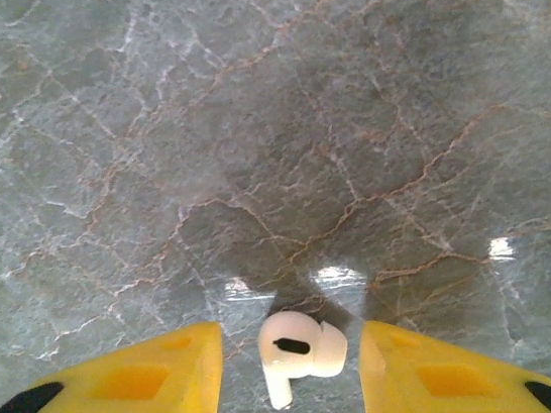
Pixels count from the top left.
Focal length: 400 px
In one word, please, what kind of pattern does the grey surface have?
Veined
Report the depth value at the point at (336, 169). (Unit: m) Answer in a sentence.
The camera's distance to the point at (336, 169) comes out to 0.087 meters.
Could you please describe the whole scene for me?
A white earbud with a black oval mark lies on a grey, marble-like surface crossed by pale and brownish veins. Two yellow gripper fingers reach in from the bottom corners, one on each side of the earbud. A few bright reflections shine on the glossy surface.
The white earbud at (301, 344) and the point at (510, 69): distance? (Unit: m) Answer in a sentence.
The straight-line distance between the white earbud at (301, 344) and the point at (510, 69) is 0.075 meters.
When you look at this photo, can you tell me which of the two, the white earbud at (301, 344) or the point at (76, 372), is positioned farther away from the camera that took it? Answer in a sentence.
As for the white earbud at (301, 344) and the point at (76, 372), the farther away is the white earbud at (301, 344).
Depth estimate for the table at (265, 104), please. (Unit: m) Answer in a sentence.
In camera coordinates, the table at (265, 104) has a depth of 0.086 meters.
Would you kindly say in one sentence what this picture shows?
The picture shows a white earbud between two yellow gripper fingers on a grey, stone-like surface.
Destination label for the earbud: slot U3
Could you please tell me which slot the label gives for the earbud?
The label gives slot U3.
